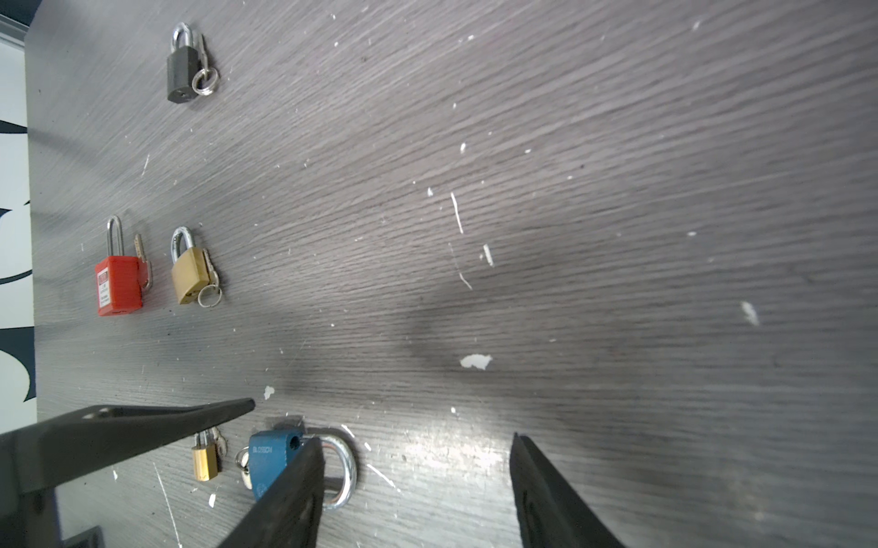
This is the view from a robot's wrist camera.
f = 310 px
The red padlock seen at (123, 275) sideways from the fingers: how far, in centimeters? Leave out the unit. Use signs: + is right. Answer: -26.1
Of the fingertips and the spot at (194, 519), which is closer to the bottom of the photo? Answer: the spot at (194, 519)
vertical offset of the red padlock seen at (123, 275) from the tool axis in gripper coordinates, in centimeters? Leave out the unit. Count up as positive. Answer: -3.5
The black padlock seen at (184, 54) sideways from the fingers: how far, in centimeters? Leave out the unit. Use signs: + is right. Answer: -16.7
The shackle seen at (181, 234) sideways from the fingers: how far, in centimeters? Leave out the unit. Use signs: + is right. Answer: -18.2
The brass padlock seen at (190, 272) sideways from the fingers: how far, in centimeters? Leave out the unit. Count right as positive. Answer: -15.9
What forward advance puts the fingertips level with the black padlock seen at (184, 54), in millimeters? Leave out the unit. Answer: 207
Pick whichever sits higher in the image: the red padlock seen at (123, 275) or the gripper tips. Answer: the red padlock seen at (123, 275)
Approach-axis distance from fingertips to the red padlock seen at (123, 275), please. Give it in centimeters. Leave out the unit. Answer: 18.8
